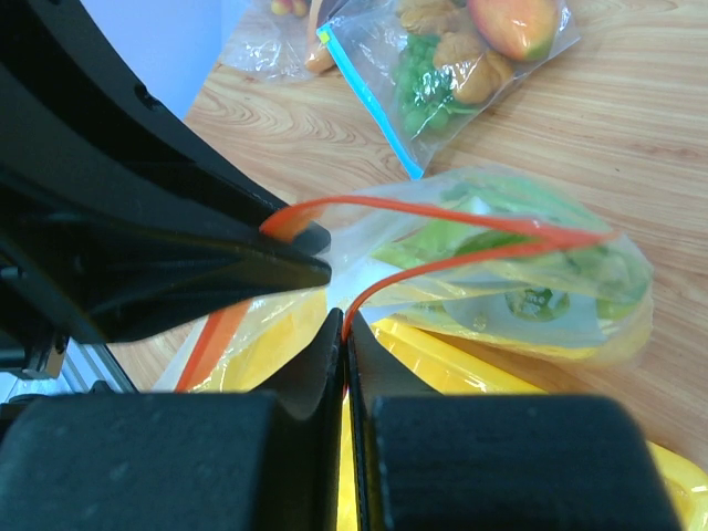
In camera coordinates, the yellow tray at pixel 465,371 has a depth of 10.4 in.
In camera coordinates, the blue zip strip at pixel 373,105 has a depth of 16.2 in.
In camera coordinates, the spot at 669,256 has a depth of 10.8 in.
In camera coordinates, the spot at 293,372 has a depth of 3.6 in.
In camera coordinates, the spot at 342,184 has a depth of 17.5 in.
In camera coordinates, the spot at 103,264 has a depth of 4.8 in.
